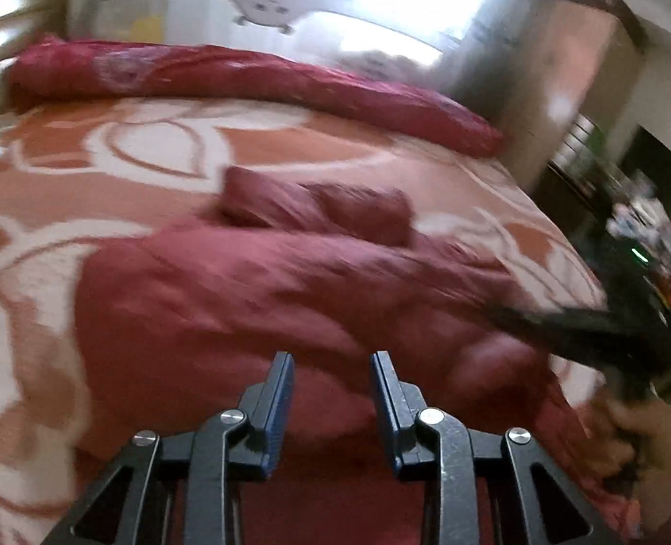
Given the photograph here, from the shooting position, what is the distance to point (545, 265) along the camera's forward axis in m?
0.557

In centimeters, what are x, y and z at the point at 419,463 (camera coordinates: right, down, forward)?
(2.1, 4.8, 6.2)

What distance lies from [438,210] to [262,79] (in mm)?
577

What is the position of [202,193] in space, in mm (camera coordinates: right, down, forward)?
(-181, -109, 369)

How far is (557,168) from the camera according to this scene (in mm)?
1485

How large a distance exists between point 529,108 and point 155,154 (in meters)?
2.334

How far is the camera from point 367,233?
354mm

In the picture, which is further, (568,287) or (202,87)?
(202,87)

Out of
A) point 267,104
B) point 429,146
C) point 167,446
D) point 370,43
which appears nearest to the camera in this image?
point 167,446

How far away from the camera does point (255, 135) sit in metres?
0.534

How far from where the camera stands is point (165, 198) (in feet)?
1.117

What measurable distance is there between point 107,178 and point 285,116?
45.2 centimetres

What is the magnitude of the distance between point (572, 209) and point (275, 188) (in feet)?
6.362

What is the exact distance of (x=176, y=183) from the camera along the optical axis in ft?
1.209

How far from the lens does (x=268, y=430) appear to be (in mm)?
71

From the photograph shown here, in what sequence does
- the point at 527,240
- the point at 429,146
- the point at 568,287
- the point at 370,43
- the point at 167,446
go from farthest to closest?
the point at 370,43, the point at 429,146, the point at 527,240, the point at 568,287, the point at 167,446

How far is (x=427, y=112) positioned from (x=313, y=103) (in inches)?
15.38

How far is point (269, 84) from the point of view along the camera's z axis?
679 mm

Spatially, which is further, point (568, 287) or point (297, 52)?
point (297, 52)

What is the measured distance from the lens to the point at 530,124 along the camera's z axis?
5.334ft

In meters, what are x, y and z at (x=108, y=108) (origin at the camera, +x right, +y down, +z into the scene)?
(-0.548, -0.408, 0.486)

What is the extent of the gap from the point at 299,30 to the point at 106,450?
1902mm

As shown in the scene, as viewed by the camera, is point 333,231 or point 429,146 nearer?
point 333,231
